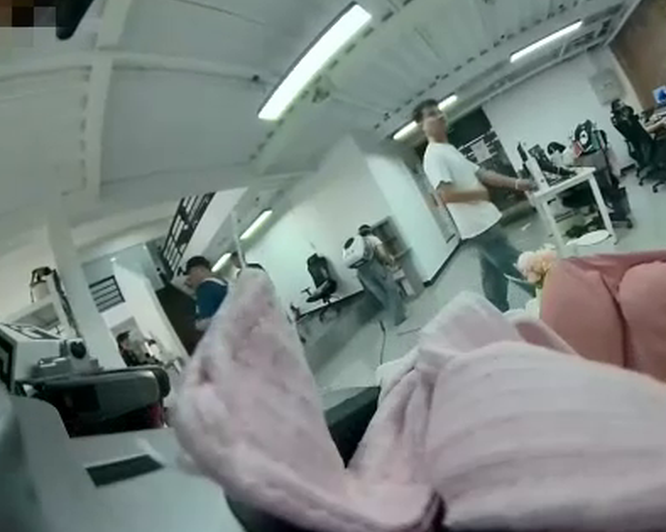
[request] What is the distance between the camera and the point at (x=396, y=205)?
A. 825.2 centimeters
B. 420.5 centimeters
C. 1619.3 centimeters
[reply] B
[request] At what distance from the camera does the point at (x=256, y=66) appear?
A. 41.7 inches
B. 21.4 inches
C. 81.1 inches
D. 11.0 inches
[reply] C
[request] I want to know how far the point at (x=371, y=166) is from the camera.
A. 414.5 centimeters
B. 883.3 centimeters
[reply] A
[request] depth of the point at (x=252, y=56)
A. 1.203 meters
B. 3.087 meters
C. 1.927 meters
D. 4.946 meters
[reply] C
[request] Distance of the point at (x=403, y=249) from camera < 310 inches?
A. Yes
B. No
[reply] A
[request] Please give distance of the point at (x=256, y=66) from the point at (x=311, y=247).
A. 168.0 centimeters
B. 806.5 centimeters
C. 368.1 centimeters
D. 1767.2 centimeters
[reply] C
